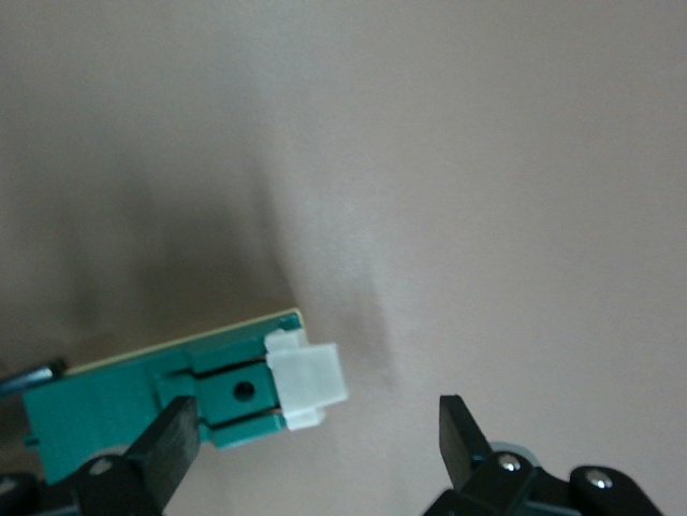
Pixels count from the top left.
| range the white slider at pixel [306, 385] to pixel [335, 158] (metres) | 0.116 |
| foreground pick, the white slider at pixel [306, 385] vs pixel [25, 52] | white slider at pixel [306, 385] |
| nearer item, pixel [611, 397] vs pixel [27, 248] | pixel [27, 248] |
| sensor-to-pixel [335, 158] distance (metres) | 0.218 |
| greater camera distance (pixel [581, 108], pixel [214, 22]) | pixel [581, 108] |
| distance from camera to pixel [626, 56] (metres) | 0.244 |
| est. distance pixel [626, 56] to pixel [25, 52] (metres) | 0.321 |
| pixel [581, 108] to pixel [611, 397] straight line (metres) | 0.172 |
